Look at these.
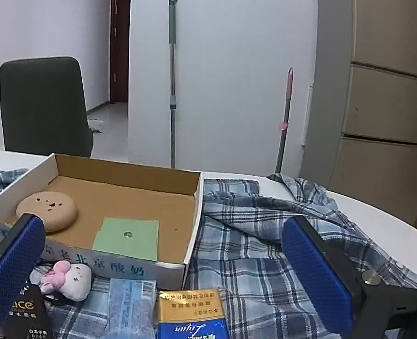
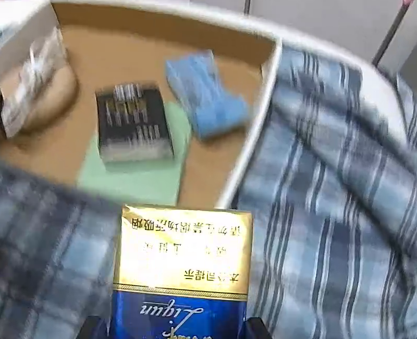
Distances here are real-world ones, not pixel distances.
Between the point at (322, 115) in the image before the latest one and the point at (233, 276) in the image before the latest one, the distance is 105.9cm.
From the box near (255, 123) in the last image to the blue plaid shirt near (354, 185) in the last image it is 9.5cm.
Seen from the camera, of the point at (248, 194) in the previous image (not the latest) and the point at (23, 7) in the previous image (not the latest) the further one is the point at (23, 7) in the previous image (not the latest).
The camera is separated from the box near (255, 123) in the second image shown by 23.6cm.
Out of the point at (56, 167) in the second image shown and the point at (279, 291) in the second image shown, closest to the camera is the point at (279, 291) in the second image shown.
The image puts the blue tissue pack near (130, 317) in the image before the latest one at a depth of 19.1cm.
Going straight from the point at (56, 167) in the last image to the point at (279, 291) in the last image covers 19.7cm.
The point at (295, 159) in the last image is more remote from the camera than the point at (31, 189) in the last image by 4.2cm.
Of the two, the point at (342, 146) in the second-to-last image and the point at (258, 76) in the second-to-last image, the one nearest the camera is the point at (342, 146) in the second-to-last image.
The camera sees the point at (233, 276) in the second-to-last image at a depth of 28.8cm.
